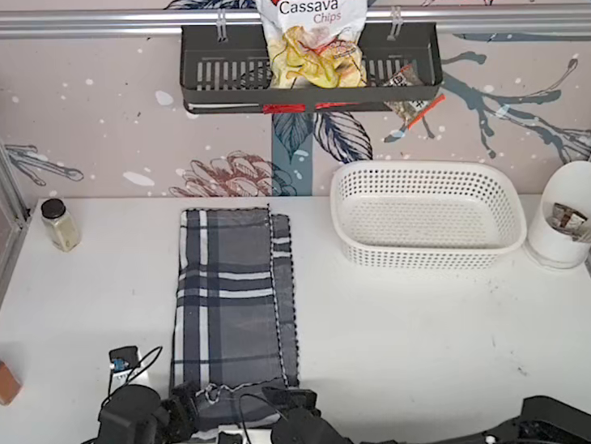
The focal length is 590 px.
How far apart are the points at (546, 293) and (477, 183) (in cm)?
26.0
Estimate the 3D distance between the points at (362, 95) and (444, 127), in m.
0.33
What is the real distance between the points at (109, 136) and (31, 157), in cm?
17.0
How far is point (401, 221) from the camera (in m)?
1.20
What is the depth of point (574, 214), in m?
1.07
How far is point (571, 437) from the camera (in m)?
0.50
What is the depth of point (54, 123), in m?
1.13
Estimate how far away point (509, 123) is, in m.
1.16
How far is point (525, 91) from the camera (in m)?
1.11
